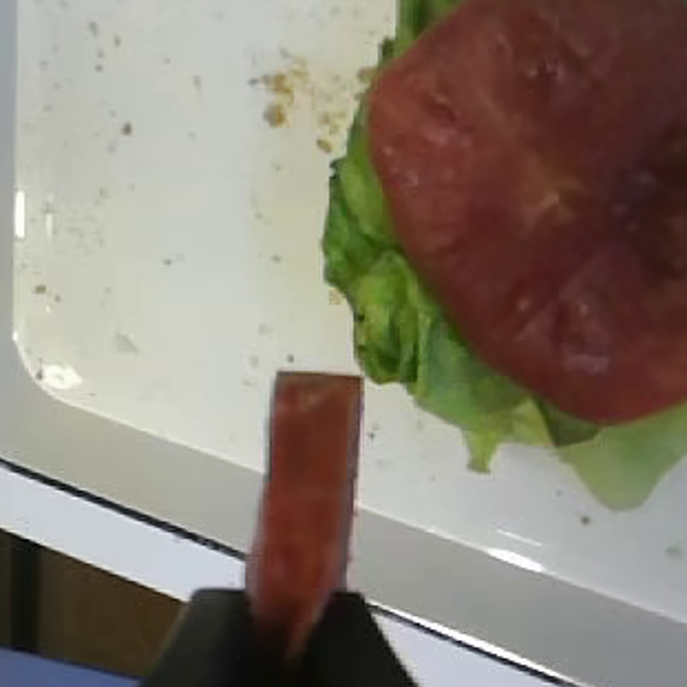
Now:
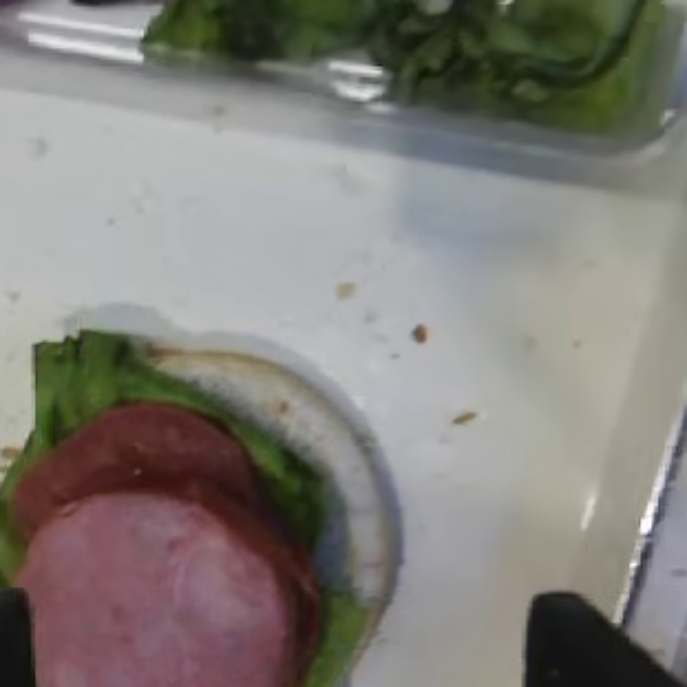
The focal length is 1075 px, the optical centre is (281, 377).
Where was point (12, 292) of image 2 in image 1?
out of view
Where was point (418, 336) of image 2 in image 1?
out of view
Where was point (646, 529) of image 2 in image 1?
out of view
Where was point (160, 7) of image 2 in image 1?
out of view
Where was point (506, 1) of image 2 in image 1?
out of view
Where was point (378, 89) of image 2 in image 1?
out of view
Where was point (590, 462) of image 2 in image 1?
out of view
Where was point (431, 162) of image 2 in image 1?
out of view
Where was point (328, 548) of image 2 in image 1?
out of view
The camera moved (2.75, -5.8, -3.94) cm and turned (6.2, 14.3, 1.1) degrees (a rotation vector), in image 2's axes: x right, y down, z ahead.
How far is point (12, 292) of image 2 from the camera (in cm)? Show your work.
Same point in image 1: out of view, so can't triangulate
Estimated depth: about 26.0 cm
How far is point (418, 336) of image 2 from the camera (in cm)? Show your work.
Same point in image 1: out of view, so can't triangulate
Estimated depth: about 24.0 cm
